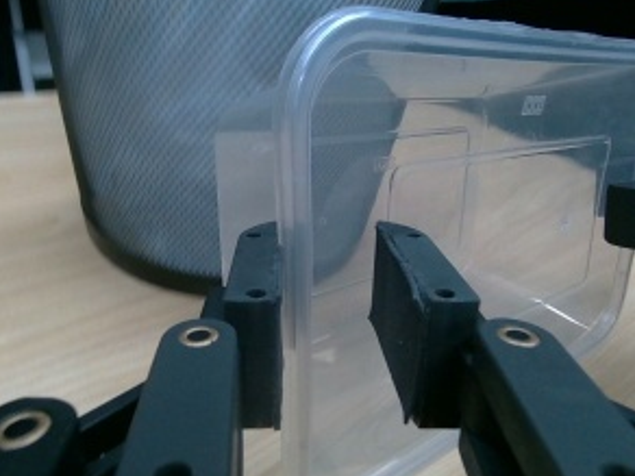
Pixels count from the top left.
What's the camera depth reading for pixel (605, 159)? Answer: 7.8 in
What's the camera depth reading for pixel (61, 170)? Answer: 13.2 in
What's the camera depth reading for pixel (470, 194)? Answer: 6.8 in
